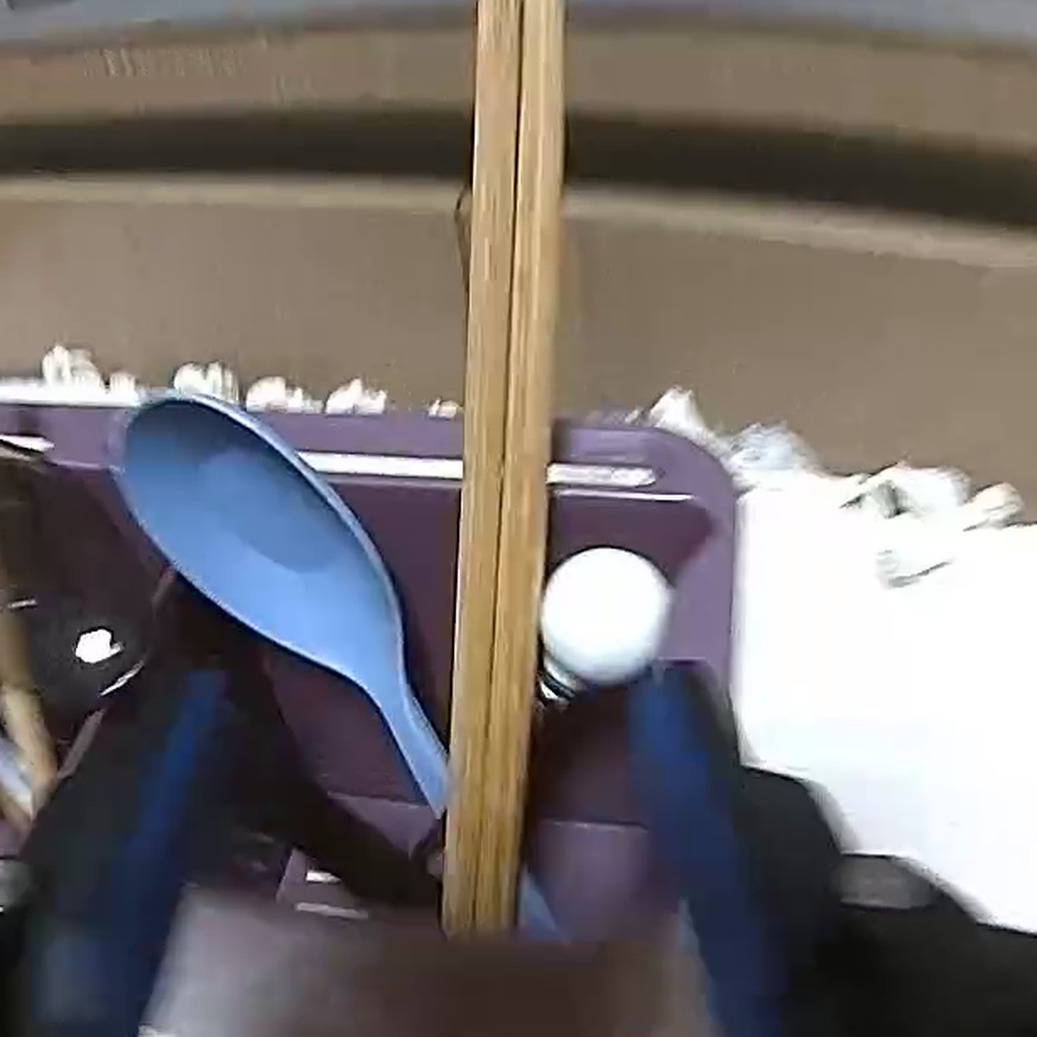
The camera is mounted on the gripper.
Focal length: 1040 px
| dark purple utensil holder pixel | (640, 500) |
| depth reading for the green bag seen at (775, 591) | Green bag not found. |
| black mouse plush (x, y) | Not visible. |
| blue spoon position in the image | (269, 534) |
